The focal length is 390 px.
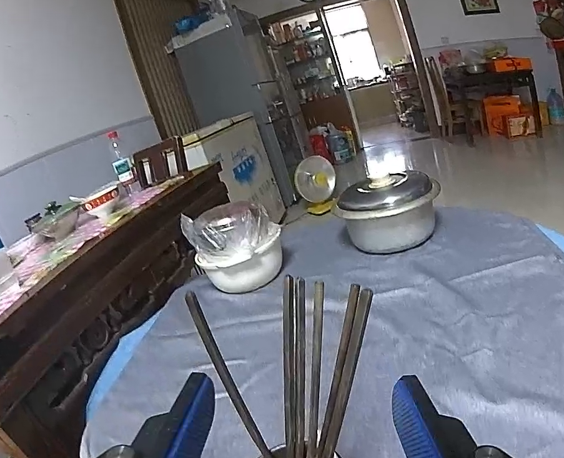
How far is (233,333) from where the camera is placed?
620 mm

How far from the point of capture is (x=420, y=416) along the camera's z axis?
92mm

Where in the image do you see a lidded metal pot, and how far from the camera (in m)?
(387,220), 0.674 m

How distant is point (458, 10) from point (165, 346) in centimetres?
488.6

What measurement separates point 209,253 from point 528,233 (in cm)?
60.8

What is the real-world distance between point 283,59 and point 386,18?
142.9cm

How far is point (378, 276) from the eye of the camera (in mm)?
646

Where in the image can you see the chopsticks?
(303, 370)

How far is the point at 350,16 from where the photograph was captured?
4395mm

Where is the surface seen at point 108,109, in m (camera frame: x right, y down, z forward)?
(-1.114, -0.803, 2.231)

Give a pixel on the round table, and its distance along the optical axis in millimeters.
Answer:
(512,327), 419 millimeters

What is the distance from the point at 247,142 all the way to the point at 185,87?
1047mm

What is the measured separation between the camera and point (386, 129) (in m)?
5.037

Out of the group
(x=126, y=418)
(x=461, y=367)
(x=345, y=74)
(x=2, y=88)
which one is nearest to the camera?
(x=461, y=367)

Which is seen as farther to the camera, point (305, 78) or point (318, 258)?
point (305, 78)

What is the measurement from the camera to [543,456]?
245 mm

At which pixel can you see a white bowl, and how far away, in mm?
(243, 268), 714 mm

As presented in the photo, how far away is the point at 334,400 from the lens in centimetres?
20.7

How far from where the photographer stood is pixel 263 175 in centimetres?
281.8

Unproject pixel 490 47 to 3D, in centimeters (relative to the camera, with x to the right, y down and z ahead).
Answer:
(248.0, -231.4, 383.1)

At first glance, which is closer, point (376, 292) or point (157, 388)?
point (157, 388)
